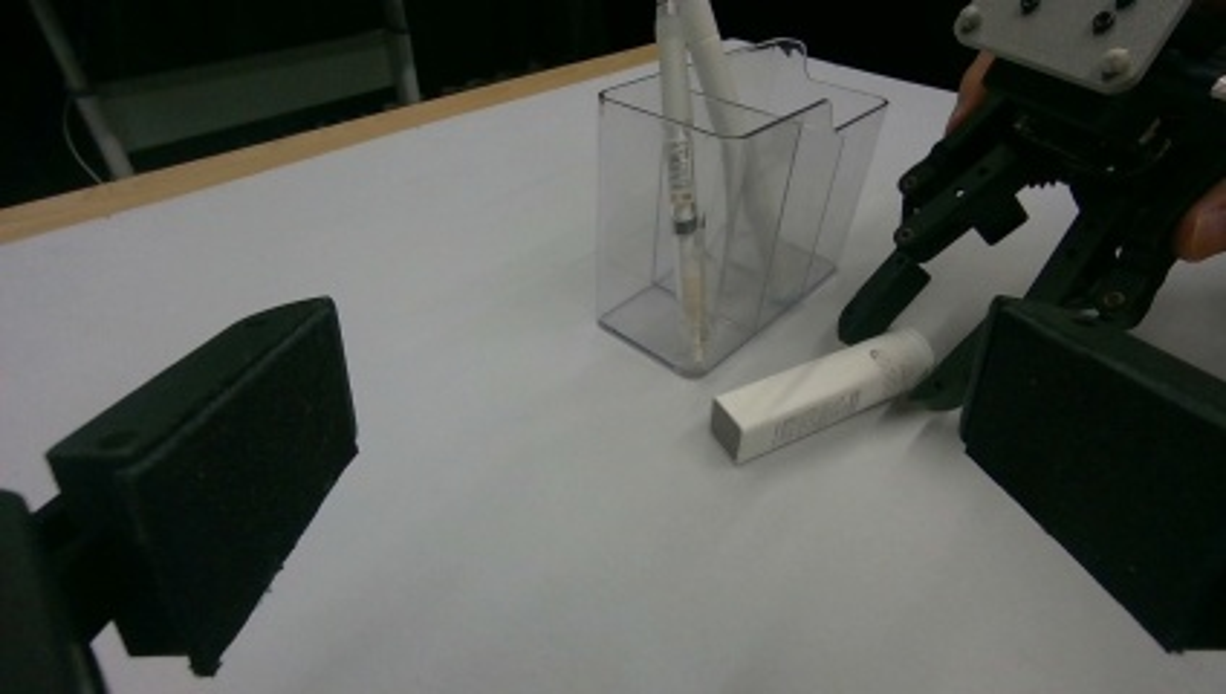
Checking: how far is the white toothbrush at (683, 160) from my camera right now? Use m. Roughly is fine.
Roughly 0.21 m from the viewpoint.
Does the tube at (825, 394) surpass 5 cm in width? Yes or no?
no
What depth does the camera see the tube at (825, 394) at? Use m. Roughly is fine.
Roughly 0.23 m.
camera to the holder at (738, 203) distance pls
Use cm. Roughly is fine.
Close to 21 cm.
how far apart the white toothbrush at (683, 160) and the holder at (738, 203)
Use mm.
Estimated: 24 mm.
